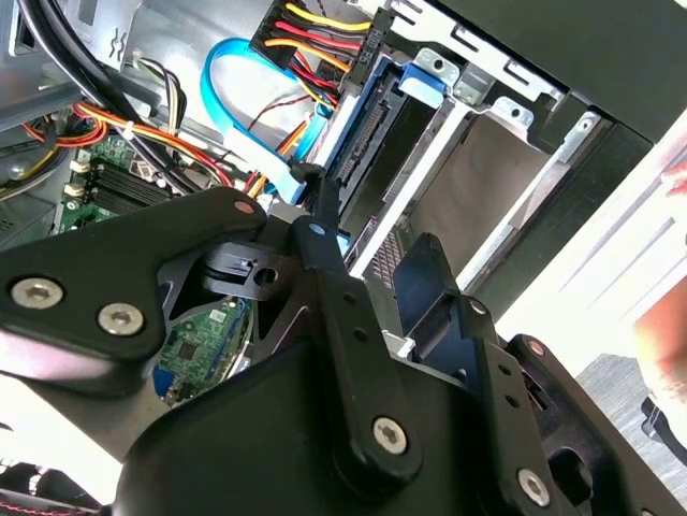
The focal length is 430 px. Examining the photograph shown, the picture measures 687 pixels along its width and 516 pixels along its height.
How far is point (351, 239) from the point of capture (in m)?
0.194

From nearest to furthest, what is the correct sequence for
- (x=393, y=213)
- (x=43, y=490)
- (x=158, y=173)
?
(x=393, y=213), (x=158, y=173), (x=43, y=490)

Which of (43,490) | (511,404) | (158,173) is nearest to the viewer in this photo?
(511,404)

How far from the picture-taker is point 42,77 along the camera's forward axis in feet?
0.769

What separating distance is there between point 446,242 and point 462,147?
0.257 ft

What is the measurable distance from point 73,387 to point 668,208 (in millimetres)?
439

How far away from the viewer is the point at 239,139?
5.52 inches

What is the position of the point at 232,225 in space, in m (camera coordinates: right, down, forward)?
(-0.025, -0.007, 0.098)

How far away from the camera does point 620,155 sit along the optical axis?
154mm

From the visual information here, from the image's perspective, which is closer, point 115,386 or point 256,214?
point 115,386

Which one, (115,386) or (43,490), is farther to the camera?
(43,490)

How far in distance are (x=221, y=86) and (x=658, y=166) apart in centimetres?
34.9

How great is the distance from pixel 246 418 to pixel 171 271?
0.116 ft

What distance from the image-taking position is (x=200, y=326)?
1.286 feet

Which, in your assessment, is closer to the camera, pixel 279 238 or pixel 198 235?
pixel 198 235

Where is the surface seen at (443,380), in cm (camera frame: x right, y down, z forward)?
(2.2, 2.7, 9.1)

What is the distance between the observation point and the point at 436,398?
0.277ft

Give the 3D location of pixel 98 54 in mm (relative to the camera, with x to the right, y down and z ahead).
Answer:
(-138, -114, 238)

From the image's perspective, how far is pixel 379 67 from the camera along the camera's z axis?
0.160m

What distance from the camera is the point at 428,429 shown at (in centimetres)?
7.6

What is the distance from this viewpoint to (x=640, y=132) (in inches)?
5.89

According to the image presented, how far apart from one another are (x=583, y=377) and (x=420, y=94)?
180.1cm

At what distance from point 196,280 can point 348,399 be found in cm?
5.5
